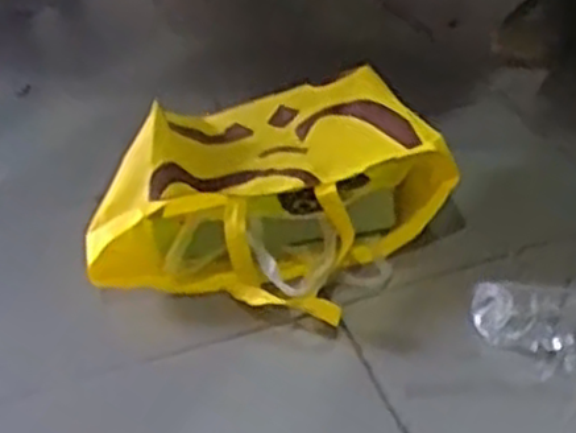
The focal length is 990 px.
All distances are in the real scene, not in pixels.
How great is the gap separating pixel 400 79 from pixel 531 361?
1401mm

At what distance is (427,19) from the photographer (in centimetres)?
218.9

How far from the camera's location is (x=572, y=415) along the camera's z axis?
3.093ft

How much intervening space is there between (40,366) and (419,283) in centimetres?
44.6

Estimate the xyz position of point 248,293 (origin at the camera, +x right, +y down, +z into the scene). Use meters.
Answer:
(-0.046, 0.091, 1.169)

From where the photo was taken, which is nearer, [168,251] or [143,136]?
[168,251]

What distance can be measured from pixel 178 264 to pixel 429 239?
316 mm

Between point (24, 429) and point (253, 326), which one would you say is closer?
point (24, 429)

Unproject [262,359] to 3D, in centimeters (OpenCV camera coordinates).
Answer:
(-2.8, 15.9, 109.1)

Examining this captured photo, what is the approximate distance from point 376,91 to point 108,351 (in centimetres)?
49.0

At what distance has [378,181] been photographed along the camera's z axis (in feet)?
3.932

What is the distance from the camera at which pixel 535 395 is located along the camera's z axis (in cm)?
96.7

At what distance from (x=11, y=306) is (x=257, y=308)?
0.308 metres

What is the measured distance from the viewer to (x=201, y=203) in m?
1.198

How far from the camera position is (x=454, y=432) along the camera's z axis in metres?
0.950

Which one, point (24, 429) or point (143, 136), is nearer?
point (24, 429)

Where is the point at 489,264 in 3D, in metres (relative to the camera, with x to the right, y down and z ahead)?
(0.244, 0.058, 1.185)

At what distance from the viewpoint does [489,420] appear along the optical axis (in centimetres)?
95.6

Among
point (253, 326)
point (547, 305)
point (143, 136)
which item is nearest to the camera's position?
point (547, 305)

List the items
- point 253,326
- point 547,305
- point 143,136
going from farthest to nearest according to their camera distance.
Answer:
1. point 143,136
2. point 253,326
3. point 547,305

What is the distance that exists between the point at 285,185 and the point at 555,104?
51.0cm

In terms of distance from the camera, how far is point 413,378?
3.378 ft

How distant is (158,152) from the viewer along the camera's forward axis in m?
1.334
